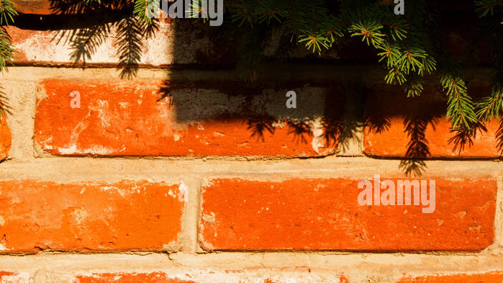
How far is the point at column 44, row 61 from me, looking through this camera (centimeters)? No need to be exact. 65 centimeters.
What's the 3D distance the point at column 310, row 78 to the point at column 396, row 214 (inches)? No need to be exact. 5 inches.
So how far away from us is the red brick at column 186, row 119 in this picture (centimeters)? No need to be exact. 66 centimeters.
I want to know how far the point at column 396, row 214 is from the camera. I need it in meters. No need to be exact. 0.67 meters.
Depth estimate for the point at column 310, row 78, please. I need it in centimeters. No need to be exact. 67 centimeters.
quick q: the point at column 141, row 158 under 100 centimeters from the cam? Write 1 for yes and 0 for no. 1
